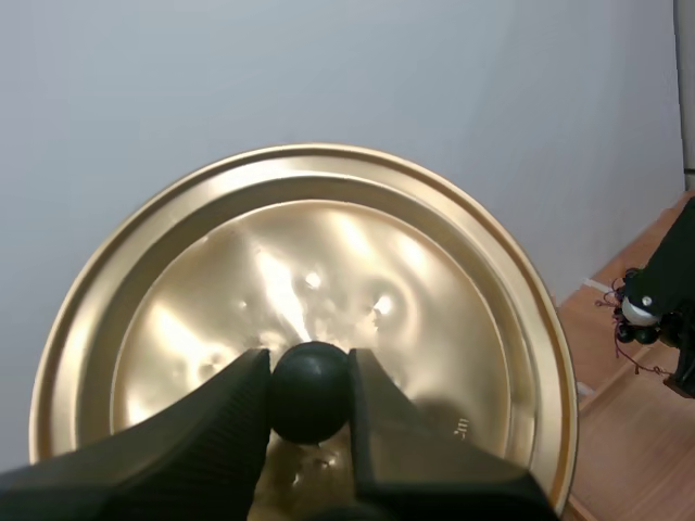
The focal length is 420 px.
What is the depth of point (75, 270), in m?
0.36
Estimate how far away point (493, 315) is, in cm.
14.6
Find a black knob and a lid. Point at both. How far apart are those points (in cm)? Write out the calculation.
Black knob: pixel (310, 384), depth ≈ 11.7 cm
Lid: pixel (283, 246), depth ≈ 15.3 cm
Difference across the image ≈ 4.2 cm
Depth difference = 15.3 − 11.7 = 3.6 cm
Total distance = √(difference across the image² + depth difference²) = √(4.2² + 3.6²) = 5.5 cm
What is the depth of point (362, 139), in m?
0.44
